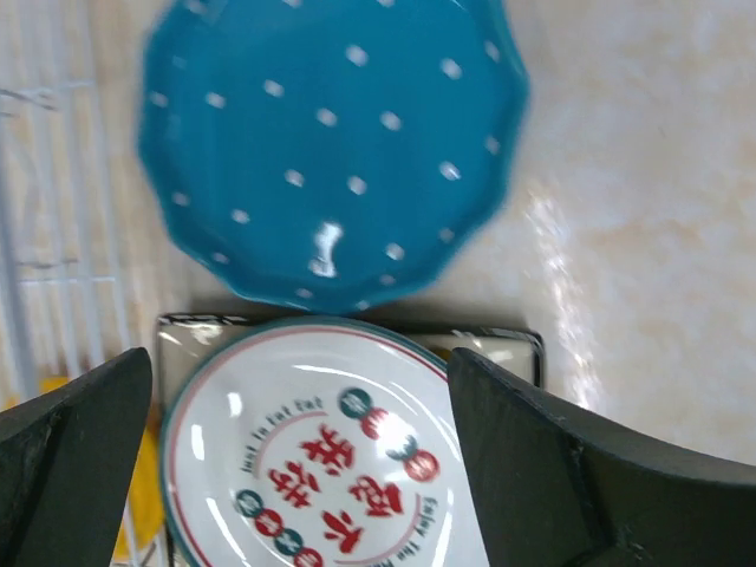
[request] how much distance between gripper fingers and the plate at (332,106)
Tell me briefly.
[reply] Looks like 16.1 centimeters.
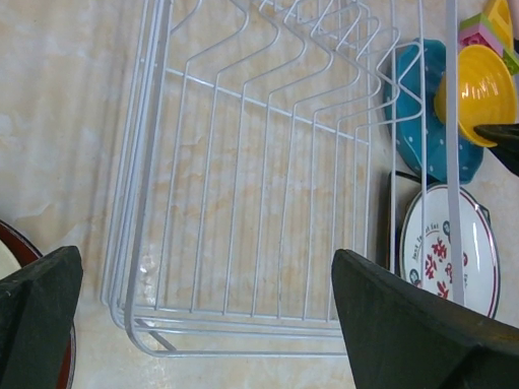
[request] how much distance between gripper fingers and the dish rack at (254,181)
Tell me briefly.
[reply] Looks like 28.1 centimeters.
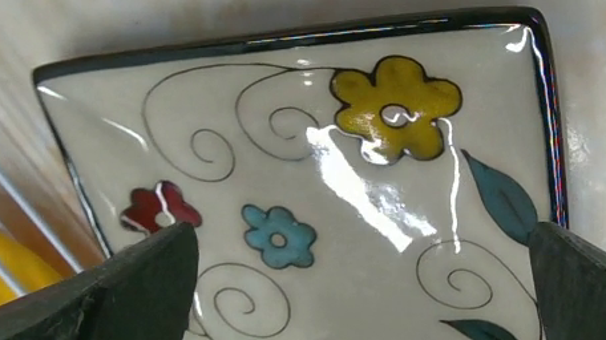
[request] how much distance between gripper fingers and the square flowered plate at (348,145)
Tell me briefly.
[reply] Looks like 7.7 centimeters.
